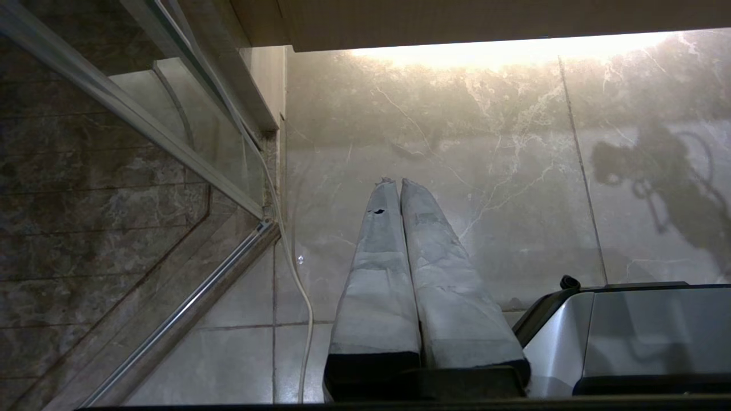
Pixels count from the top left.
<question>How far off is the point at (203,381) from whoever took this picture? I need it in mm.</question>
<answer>around 618 millimeters</answer>
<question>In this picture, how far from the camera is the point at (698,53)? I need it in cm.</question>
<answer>around 75.0 centimeters</answer>
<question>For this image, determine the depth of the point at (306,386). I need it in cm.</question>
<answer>around 61.2 centimeters</answer>
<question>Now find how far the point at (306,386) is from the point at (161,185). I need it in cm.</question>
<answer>around 44.1 centimeters</answer>
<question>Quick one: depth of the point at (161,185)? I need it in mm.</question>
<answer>around 683 millimeters</answer>
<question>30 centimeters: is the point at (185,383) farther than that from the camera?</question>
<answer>yes</answer>
